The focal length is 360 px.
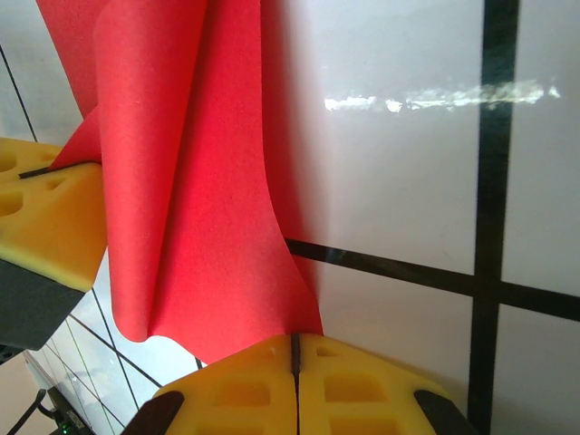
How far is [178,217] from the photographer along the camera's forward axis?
0.098 metres

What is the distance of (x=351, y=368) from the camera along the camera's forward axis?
7.1 cm

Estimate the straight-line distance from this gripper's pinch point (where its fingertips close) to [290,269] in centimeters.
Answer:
2.6

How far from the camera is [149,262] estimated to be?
0.102m

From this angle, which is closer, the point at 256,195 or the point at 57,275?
the point at 256,195

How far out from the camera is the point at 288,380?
67 mm

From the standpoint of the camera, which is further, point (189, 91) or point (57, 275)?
point (57, 275)

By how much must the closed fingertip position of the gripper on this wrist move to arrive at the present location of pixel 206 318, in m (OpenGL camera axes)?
(-0.028, 0.005, -0.017)

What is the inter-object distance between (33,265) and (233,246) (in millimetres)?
59

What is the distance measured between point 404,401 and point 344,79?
55 mm

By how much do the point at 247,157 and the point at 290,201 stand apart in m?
0.013

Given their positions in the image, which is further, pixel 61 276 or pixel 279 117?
pixel 61 276

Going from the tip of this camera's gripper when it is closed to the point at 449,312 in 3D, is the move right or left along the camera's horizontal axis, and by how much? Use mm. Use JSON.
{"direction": "right", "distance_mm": 26}

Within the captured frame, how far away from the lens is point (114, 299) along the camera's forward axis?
11.8cm

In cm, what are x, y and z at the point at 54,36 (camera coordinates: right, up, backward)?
(-8.0, 6.3, -12.1)

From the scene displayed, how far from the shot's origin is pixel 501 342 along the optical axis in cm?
5.8

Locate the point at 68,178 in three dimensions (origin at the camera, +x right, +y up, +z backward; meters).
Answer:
(-0.067, 0.013, -0.108)

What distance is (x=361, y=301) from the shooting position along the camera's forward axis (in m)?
0.075

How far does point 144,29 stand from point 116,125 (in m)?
0.021

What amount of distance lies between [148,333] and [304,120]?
4.39 inches

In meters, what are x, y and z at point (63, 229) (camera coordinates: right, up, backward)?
(-0.067, -0.002, -0.105)

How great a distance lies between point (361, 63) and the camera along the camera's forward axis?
0.187 feet

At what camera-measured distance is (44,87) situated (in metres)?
0.143

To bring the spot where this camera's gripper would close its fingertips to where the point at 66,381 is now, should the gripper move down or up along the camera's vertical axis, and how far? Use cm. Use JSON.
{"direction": "down", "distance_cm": 15.3}

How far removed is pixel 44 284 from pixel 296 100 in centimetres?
9.3
